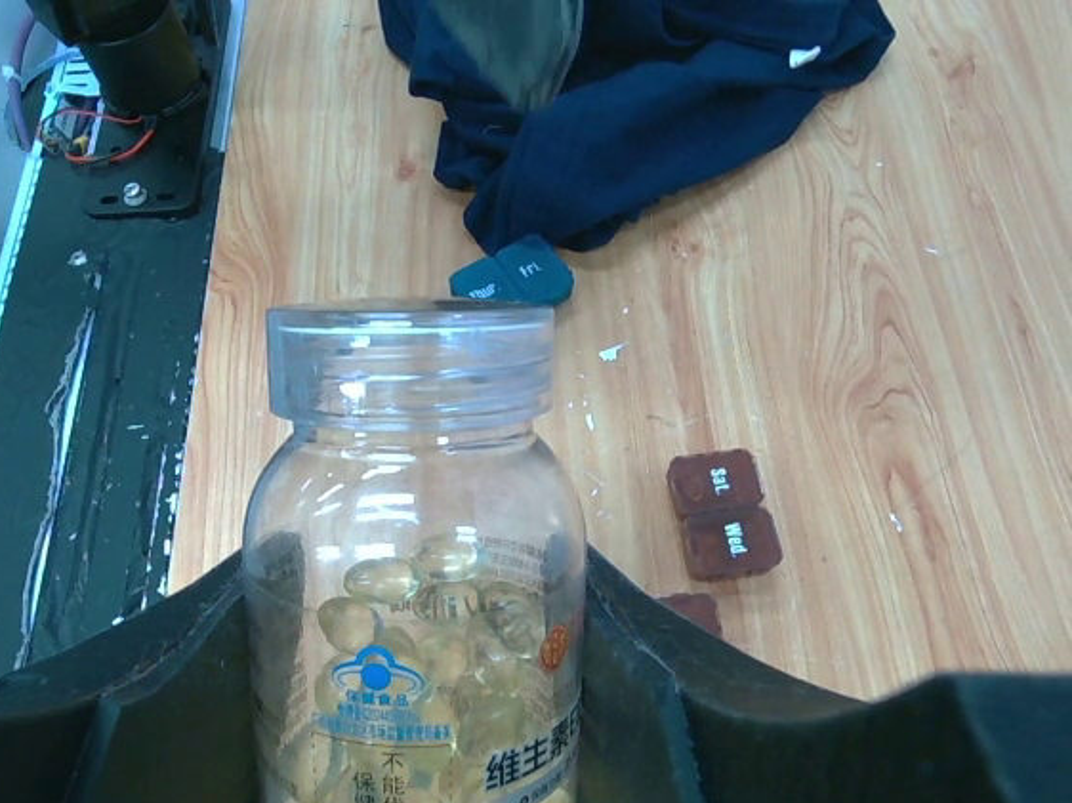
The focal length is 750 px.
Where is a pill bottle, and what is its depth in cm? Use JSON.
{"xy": [412, 554], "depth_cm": 8.6}
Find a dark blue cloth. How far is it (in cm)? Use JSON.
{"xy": [683, 90], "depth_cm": 39.0}
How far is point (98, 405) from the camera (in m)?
0.399
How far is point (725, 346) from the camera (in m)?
0.393
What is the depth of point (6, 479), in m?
0.384
